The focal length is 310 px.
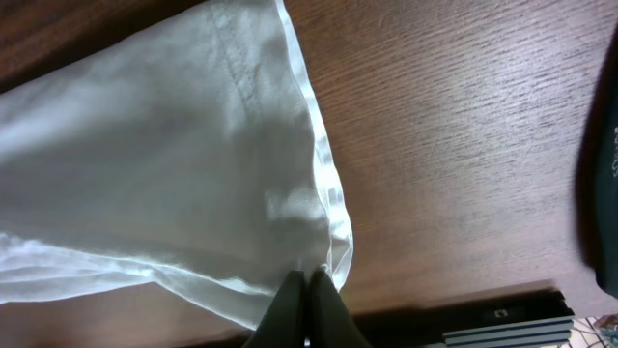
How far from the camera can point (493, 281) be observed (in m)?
0.252

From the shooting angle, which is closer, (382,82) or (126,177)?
(382,82)

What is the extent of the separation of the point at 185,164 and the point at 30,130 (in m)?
0.083

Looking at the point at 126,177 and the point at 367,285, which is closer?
the point at 126,177

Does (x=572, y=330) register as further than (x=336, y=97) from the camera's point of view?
Yes

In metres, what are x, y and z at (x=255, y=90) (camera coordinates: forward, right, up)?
(0.150, -0.024, 0.039)

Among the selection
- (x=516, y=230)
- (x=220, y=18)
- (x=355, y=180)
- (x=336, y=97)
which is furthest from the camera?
(x=516, y=230)

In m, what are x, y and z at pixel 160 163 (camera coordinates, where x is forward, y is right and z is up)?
(0.181, -0.084, 0.005)

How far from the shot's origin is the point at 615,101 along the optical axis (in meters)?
0.145

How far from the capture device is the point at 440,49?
0.136 metres

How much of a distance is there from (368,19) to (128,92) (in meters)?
0.118

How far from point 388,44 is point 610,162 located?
136mm

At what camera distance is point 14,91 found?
0.155 metres

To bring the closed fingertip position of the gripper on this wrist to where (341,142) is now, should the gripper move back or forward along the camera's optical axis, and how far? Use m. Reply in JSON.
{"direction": "forward", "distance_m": 0.075}

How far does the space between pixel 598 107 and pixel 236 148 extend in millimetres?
182

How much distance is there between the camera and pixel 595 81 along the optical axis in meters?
0.142

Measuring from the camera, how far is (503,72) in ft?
0.464

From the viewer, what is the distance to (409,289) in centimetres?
26.5

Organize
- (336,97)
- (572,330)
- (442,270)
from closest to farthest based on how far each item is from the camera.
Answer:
(336,97) → (442,270) → (572,330)

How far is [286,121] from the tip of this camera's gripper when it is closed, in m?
0.089

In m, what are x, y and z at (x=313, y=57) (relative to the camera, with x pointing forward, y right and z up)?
(0.140, 0.003, 0.052)

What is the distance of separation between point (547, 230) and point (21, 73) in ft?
1.044

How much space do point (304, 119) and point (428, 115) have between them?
0.204 ft

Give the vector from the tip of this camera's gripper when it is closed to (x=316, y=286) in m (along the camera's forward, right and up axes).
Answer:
(-0.015, 0.003, 0.006)

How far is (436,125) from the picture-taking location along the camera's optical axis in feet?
0.527

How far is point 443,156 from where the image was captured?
173 millimetres

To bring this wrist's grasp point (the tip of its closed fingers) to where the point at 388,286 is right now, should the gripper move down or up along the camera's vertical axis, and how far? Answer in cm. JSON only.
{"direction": "down", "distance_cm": 6.1}
